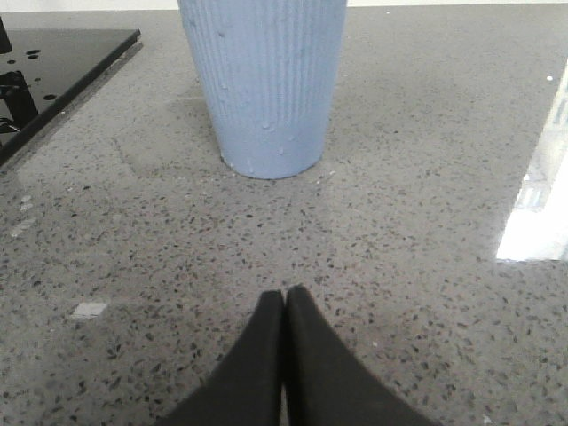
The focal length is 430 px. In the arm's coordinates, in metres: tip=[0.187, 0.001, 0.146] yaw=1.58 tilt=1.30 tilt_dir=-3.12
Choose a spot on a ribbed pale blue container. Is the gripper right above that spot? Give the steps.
Ribbed pale blue container: at (264, 80)
Spot straight below the gripper: (296, 386)
Offset right in the picture ≈ -0.006 m
Offset up in the picture ≈ 0.101 m
Picture right, in the arm's axes = (cos(yaw), sin(yaw)) = (cos(1.58), sin(1.58)) = (-0.009, 1.000)
Picture up, in the arm's axes = (-sin(yaw), cos(yaw)) = (-1.000, -0.009)
Move = offset right × picture right + offset up × picture up = -0.006 × (-0.009, 1.000) + 0.101 × (-1.000, -0.009) = (-0.101, -0.007) m
Goal = tip + move = (0.187, 0.001) + (-0.101, -0.007) = (0.086, -0.006) m
Distance to move = √((-0.101)² + (-0.007)²) = 0.101 m
Lined up (within 0.02 m)? 0.101 ≥ 0.02, so no
